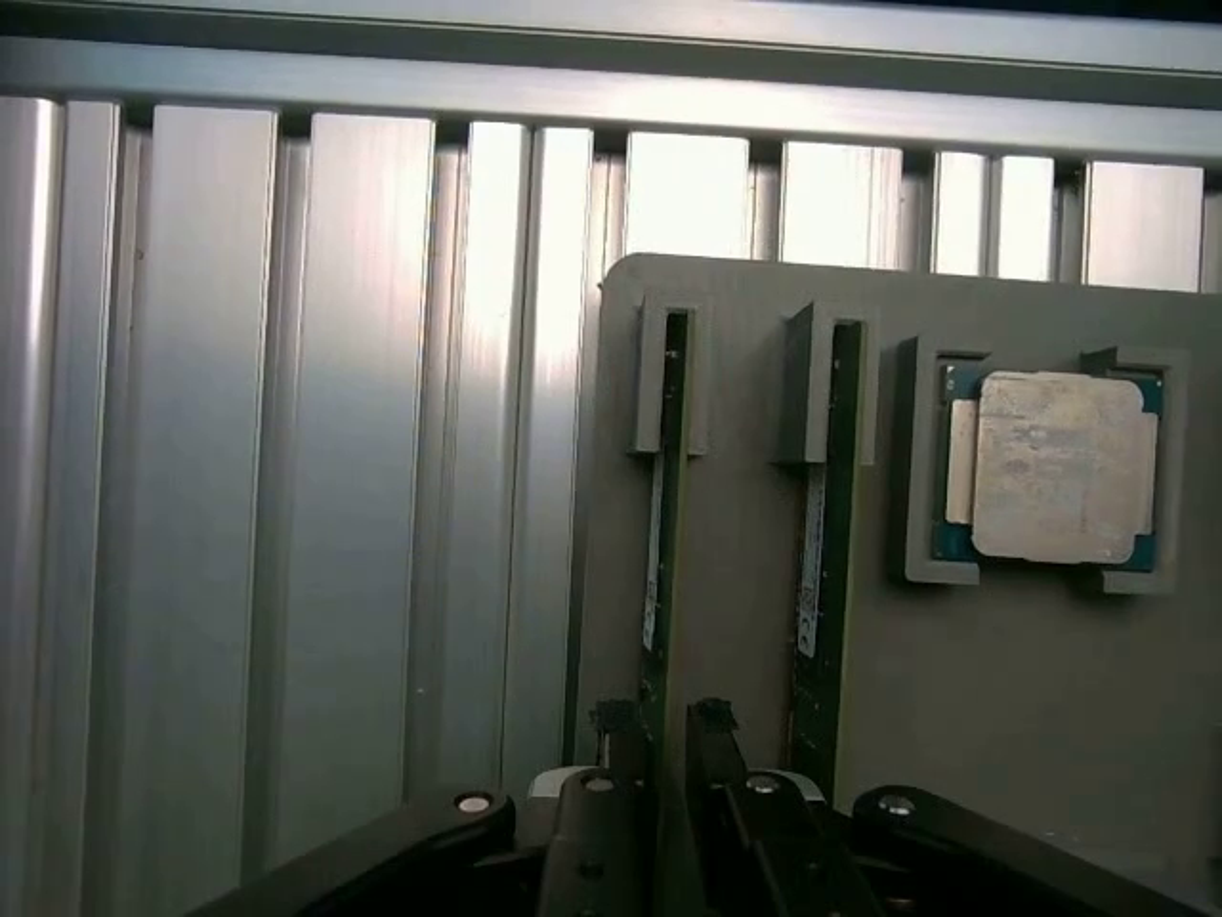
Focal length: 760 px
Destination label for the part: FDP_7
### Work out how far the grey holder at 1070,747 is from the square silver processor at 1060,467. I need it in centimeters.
7.2

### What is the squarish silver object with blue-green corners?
A computer processor

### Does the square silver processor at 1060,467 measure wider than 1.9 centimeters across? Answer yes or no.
yes

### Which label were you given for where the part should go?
FDP_7

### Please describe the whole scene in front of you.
A grey plate with raised holders sits on a ridged, shiny metal surface. Two thin green circuit boards stand upright in slots on the plate, and a silver-topped processor rests in a holder to their right. My black gripper fingers reach in from the bottom, on either side of the left circuit board.

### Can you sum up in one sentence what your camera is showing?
A black gripper is positioned around one of two upright green circuit boards held in a grey fixture, with a silver processor to the right and ridged metal behind.

